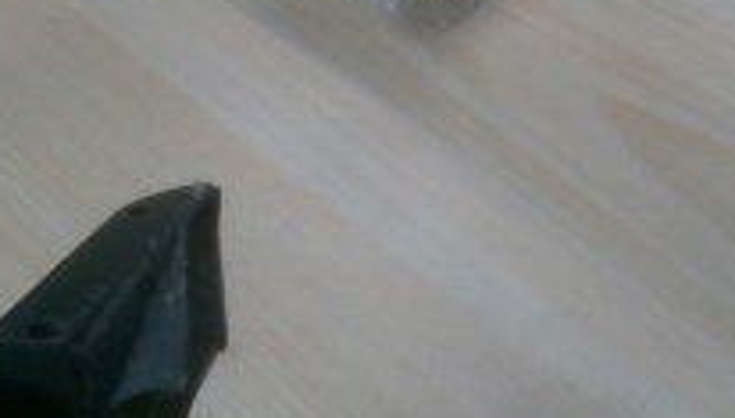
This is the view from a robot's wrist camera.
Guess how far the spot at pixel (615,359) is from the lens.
158 mm.

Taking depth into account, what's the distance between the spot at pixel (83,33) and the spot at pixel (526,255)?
146 mm.

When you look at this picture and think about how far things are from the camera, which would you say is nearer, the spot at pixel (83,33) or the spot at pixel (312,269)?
The spot at pixel (312,269).

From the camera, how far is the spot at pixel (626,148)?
183 mm.

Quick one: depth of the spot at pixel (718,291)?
161 mm.

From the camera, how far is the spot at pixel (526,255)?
173 mm.

